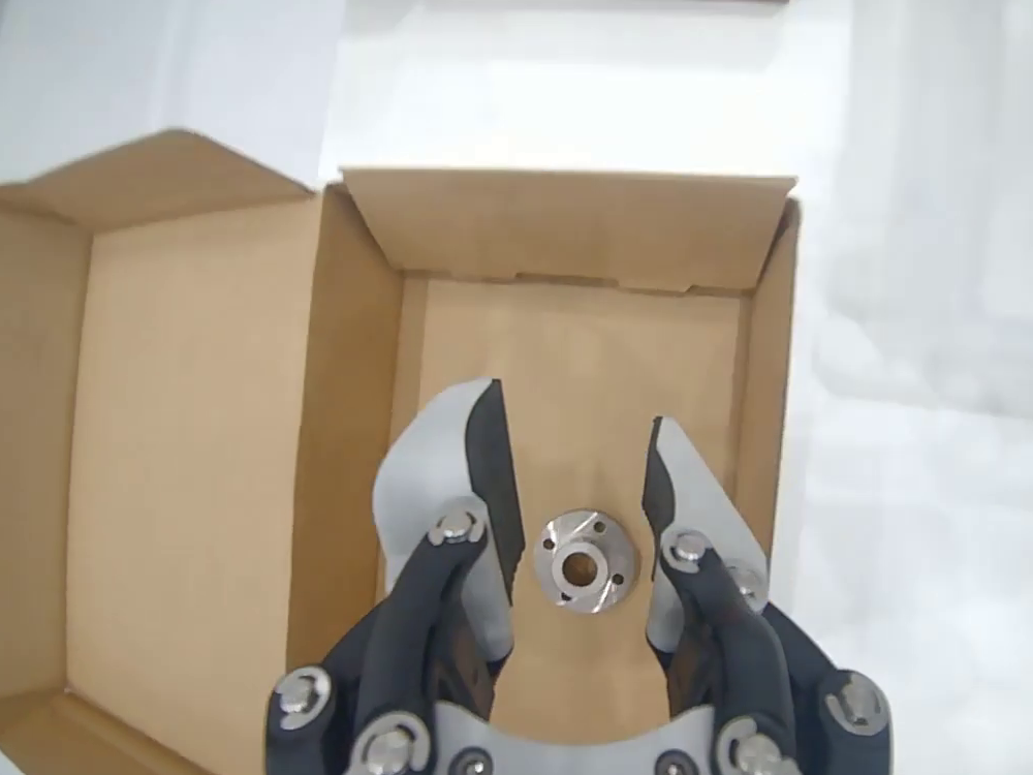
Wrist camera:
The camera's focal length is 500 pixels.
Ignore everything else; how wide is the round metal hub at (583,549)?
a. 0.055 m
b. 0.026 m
a
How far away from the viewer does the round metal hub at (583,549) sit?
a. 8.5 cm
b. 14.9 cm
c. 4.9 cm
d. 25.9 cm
d
